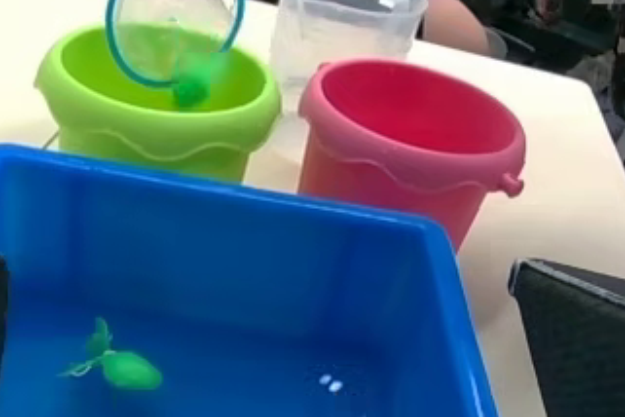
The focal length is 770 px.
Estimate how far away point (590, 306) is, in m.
0.080
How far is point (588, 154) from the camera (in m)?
0.554
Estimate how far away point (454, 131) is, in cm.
38.1
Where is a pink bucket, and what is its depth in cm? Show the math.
Pixel: (407, 108)
Edges: (301, 108), (521, 186)
Apparent size = sqrt((521 - 301)**2 + (186 - 108)**2) = 233 px
True size ~ 10.6 cm
Distance = focal length * true size / apparent size = 770 * 10.6 / 233 = 35.0 cm
